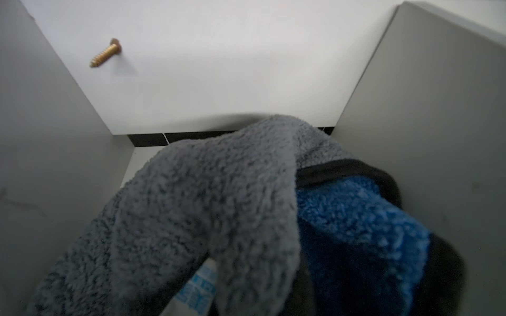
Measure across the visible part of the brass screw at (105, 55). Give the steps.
Actual span ≈ 1.7 cm
Endpoints: (95, 67), (119, 42)
Span in pixels = √((119 - 95)² + (67 - 42)²) = 35 px
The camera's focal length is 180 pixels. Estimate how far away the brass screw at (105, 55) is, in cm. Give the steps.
Distance = focal length × actual span / span in pixels = 180 × 1.7 / 35 = 8.7 cm
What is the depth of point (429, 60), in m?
0.076
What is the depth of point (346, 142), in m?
0.129
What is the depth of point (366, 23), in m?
0.091
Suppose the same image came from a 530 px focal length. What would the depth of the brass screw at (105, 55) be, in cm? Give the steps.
Distance = focal length × actual span / span in pixels = 530 × 1.7 / 35 = 25.7 cm
